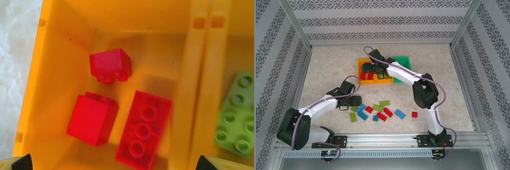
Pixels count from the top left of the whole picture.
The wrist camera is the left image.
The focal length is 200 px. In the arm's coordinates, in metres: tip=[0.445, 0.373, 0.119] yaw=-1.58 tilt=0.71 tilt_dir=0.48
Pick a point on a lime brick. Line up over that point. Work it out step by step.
Lime brick: at (244, 114)
Going straight down, the gripper lands at: (148, 147)
Error right in the image ≈ 0.074 m
Error up in the image ≈ 0.027 m
Image right, in the arm's axes = (cos(yaw), sin(yaw)) = (cos(-1.58), sin(-1.58)) = (-0.009, -1.000)
Image up, in the arm's axes = (-sin(yaw), cos(yaw)) = (1.000, -0.009)
Move = error right × image right + error up × image up = 0.074 × (-0.009, -1.000) + 0.027 × (1.000, -0.009) = (0.026, -0.074) m
Target = tip + move = (0.445, 0.373) + (0.026, -0.074) = (0.471, 0.299) m
Distance to move = √(0.026² + (-0.074)²) = 0.078 m
Lined up already (within 0.02 m)? 0.078 ≥ 0.02, so no
